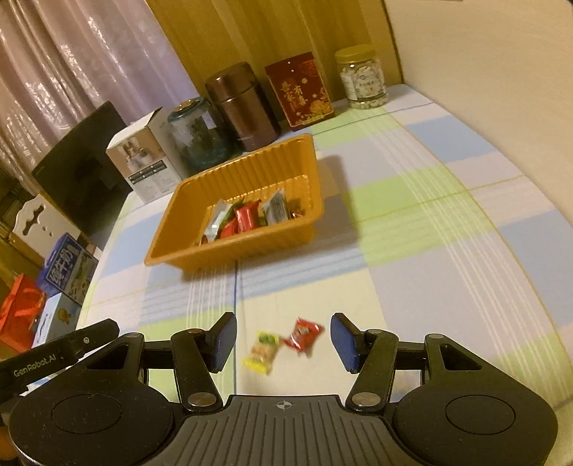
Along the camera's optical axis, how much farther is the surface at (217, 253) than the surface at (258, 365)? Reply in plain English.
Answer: Just about 10.4 cm.
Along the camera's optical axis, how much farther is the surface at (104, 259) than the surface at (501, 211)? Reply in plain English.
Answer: Just about 27.8 cm.
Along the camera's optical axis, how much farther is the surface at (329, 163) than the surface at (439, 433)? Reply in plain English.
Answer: Just about 44.6 cm.
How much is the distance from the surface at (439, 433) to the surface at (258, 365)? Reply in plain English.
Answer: Best guess: 26.1 cm.
